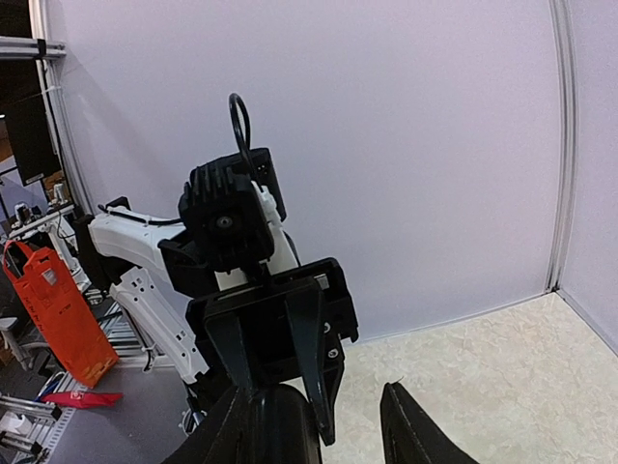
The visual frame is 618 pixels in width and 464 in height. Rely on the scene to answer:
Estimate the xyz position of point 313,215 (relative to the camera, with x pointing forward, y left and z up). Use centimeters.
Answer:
(60.8, -0.6, 2.9)

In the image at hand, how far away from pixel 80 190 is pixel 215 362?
564 mm

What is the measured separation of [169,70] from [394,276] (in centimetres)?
58.9

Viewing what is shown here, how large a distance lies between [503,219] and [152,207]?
2.368ft

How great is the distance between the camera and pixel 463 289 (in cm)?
68.6

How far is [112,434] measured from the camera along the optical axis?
496 mm

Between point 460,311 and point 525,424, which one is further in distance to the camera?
point 460,311

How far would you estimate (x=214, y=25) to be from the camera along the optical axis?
466mm

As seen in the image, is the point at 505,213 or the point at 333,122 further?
the point at 505,213

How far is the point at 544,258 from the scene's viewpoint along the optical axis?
26.10 inches

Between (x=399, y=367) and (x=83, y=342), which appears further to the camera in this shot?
(x=83, y=342)

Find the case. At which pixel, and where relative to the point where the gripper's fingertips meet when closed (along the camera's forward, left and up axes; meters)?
(285, 429), offset (0.013, 0.010, -0.020)

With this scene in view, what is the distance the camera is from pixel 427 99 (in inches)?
20.68

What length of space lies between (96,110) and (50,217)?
409mm

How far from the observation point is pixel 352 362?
0.618 meters

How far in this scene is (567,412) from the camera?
1.216 feet

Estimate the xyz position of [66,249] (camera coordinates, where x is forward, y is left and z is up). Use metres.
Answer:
(0.974, 0.889, -0.070)

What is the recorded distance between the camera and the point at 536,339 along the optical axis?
0.536 metres
